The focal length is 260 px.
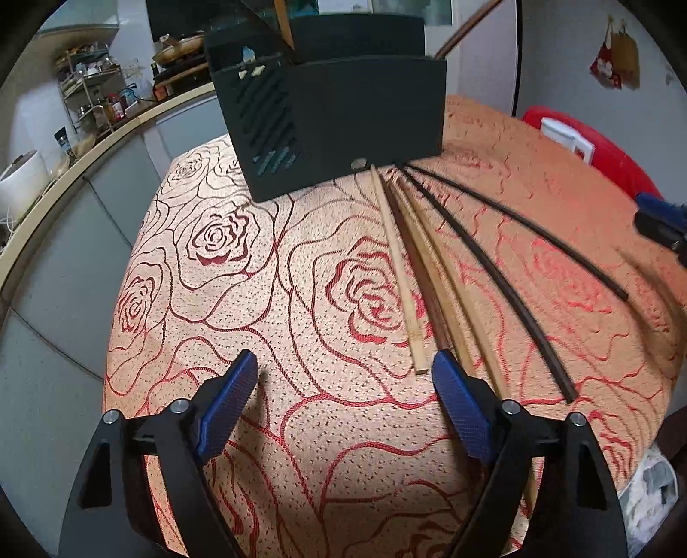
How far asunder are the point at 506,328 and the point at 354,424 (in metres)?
0.097

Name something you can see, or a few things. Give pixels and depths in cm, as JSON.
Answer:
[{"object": "loose wooden chopsticks", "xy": [397, 262], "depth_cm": 16.3}]

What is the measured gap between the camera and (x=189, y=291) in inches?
6.64

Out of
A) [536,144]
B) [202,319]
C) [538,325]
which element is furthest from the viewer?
[536,144]

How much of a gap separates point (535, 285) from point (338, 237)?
14.0 cm

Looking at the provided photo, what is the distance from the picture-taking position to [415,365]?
0.119m

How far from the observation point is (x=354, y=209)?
0.663ft

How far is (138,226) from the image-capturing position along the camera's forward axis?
2.229ft

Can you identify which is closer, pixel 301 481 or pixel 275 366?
pixel 301 481

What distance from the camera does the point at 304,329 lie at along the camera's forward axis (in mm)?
141

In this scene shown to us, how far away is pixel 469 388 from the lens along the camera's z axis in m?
0.081

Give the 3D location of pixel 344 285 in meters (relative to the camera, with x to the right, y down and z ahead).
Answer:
(0.001, 0.000, 0.157)

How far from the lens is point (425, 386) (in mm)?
114

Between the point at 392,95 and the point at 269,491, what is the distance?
0.941 ft

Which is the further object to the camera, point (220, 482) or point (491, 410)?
point (220, 482)

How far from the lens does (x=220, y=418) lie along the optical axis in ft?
0.245

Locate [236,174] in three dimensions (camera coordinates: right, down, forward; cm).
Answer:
(-12.4, -12.9, 27.4)

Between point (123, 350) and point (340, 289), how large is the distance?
16.7cm
